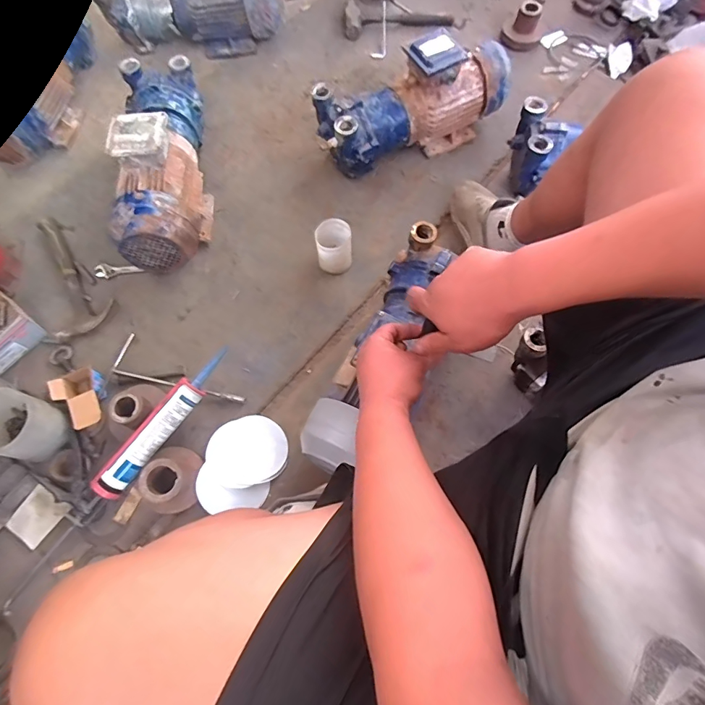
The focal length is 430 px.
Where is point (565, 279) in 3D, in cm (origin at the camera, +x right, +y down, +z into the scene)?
(18.2, -6.2, 37.0)

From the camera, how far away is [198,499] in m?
0.784

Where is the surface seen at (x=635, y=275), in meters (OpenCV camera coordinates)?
(0.226, -0.061, 0.346)

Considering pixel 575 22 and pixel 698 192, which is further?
pixel 575 22

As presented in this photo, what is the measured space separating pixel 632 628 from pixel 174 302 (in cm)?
95.0

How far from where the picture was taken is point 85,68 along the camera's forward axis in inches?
48.58

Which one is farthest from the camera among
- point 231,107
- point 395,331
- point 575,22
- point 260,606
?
point 575,22

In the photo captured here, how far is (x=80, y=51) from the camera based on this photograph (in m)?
1.205

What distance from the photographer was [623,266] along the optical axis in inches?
13.62

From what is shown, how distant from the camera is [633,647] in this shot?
20.0 cm

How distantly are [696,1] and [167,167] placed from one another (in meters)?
1.617

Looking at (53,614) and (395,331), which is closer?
(53,614)

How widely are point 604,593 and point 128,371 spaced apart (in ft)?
2.892

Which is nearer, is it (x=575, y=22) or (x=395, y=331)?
(x=395, y=331)

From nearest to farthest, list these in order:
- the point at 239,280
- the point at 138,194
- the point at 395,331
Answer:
the point at 395,331 < the point at 138,194 < the point at 239,280

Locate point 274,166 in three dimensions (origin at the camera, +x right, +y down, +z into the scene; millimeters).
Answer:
(-198, -475, 1104)

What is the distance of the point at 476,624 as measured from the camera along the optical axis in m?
0.282

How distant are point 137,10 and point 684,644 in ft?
5.290

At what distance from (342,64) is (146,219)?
0.822 meters

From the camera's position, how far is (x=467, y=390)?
900 millimetres

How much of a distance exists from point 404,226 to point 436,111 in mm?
275

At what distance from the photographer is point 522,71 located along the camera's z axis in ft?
4.045

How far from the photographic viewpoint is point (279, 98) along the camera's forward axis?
1.204 m
